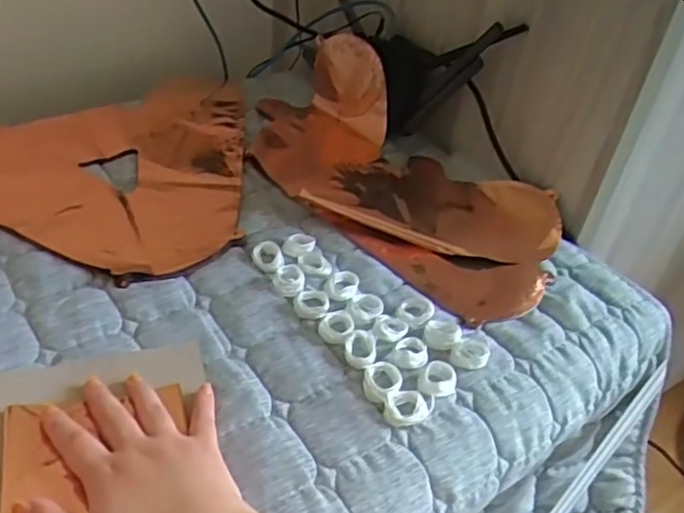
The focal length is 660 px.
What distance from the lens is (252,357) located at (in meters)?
0.523

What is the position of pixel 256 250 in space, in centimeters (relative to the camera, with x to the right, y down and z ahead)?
(-7.8, -0.6, 60.6)

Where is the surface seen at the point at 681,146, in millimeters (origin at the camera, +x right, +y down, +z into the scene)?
(387, -125, 746)

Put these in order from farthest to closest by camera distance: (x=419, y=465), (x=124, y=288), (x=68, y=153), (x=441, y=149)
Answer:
(x=441, y=149)
(x=68, y=153)
(x=124, y=288)
(x=419, y=465)

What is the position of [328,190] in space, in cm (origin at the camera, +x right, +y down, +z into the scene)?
(-1.6, -8.1, 80.1)

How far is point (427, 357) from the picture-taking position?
1.735 feet

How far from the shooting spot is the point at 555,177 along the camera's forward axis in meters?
0.672

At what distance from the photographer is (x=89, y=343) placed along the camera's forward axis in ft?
1.694

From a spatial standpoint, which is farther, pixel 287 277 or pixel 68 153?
pixel 68 153

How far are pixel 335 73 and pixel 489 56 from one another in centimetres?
19.4

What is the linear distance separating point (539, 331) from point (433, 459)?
161mm

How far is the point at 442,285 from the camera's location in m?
0.622

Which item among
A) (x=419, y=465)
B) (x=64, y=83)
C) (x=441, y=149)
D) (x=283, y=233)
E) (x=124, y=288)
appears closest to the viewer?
(x=419, y=465)

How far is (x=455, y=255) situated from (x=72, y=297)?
0.342m

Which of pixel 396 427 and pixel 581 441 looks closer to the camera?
pixel 396 427

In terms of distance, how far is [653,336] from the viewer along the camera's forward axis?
60.1 cm

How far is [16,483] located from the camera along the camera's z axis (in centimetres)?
41.6

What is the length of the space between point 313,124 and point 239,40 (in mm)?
259

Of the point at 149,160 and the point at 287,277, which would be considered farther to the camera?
the point at 149,160

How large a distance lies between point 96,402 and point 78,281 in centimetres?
13.8

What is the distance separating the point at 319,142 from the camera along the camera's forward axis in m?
0.837

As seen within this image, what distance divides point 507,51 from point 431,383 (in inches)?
14.38

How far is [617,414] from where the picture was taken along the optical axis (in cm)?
63.1
